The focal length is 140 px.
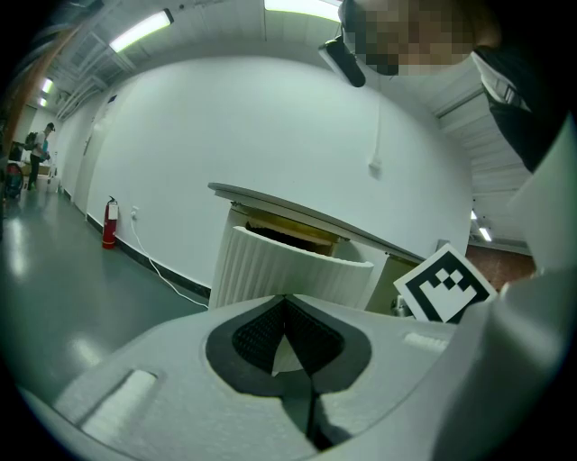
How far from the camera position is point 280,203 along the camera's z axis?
0.735 feet

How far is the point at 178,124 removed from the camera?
770 millimetres

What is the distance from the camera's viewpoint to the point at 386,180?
87.9cm

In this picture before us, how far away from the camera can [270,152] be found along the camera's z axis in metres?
0.827

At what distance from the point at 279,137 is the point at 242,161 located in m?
0.300

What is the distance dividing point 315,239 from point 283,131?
2.802 ft

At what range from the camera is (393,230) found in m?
0.911

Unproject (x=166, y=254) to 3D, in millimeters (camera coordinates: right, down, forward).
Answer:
(-963, 202, 854)

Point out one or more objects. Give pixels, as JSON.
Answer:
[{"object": "red fire extinguisher", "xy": [110, 223]}]

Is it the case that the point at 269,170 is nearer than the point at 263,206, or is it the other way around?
the point at 263,206

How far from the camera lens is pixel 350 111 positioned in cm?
82.5

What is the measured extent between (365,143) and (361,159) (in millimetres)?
152

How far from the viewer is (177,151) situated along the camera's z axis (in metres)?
0.793

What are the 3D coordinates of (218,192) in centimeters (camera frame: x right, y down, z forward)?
(-15.2, -8.0, 27.3)

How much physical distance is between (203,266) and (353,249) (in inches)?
42.39

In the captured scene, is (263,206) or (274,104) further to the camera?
(274,104)

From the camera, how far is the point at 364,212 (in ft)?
2.906
